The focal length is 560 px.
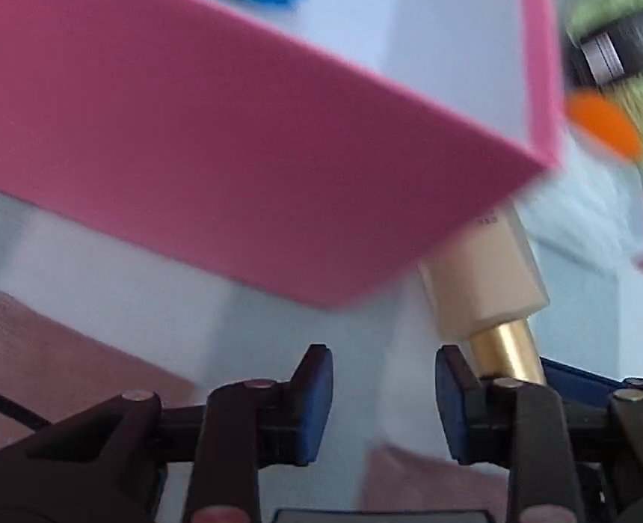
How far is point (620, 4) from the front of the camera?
0.26 metres

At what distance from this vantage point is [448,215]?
12.7 centimetres

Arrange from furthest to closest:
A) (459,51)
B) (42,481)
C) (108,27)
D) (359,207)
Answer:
(459,51) > (359,207) > (108,27) > (42,481)

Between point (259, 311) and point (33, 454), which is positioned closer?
point (33, 454)

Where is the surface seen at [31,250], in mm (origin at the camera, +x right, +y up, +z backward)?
(-91, 2, -157)

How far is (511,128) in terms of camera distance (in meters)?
0.12

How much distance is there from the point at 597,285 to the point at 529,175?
18.1cm

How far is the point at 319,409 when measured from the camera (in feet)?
0.36

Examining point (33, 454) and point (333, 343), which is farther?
point (333, 343)

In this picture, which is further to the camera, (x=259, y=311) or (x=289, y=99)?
(x=259, y=311)

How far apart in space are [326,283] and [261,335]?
2.9 centimetres

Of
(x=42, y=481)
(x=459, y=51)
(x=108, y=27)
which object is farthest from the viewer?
(x=459, y=51)

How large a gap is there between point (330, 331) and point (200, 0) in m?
0.13

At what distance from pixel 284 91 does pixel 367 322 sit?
11.5cm

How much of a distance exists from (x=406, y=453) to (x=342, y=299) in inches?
2.32

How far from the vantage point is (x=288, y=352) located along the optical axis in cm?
18.2

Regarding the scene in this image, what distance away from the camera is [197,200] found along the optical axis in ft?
0.46

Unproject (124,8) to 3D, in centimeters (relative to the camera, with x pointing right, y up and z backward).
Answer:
(-3.5, 4.3, -8.5)

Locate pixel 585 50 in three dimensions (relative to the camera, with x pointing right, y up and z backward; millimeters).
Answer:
(149, 120, -276)

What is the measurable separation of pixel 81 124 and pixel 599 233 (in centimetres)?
22.4

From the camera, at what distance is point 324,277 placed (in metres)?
0.17

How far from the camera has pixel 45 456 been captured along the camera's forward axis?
0.248ft

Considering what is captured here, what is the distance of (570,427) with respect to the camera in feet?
0.29
